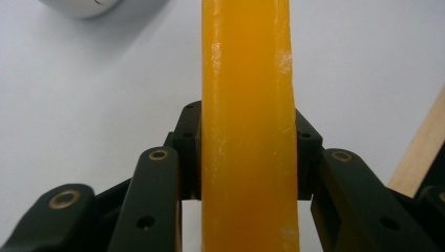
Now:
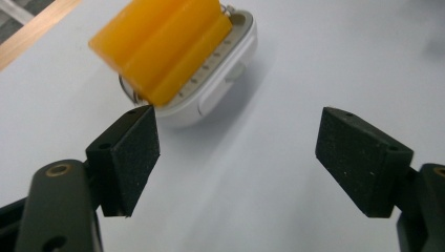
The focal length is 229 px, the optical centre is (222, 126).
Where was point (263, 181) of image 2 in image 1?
[161, 73]
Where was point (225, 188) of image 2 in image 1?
[120, 80]
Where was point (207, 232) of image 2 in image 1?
[97, 120]
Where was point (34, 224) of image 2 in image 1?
on the gripper
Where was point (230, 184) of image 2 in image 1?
[126, 76]
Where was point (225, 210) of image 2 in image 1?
[117, 100]
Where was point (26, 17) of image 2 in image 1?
out of view
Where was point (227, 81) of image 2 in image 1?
out of view
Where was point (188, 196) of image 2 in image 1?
[81, 87]
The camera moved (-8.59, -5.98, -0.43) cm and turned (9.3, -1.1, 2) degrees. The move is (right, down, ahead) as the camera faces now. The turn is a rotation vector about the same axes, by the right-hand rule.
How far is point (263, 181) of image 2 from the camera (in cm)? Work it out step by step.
In image 1: (161, 73)
Lens distortion: small
Without the rotation = (161, 73) rotated by (-9.3, 1.1, -2) degrees = (166, 113)
Parallax in x = 166 - 263 = -97 px
Pixels from centre = 166 - 222 = -56 px
Depth = (focal length × move right - pixels from centre × move ahead) / parallax = (229 × (-8.59) - (-56) × (-0.43)) / (-97) = (-1967.11 - 24.08) / (-97) = -1991.19 / (-97) = 20.5 cm
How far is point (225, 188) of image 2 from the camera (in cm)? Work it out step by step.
In image 1: (120, 80)
Lens distortion: small
Without the rotation = (120, 80) rotated by (-9.3, 1.1, -2) degrees = (126, 121)
Parallax in x = 126 - 225 = -99 px
Pixels from centre = 126 - 222 = -96 px
Depth = (focal length × move right - pixels from centre × move ahead) / parallax = (229 × (-8.59) - (-96) × (-0.43)) / (-99) = (-1967.11 - 41.28) / (-99) = -2008.39 / (-99) = 20.3 cm
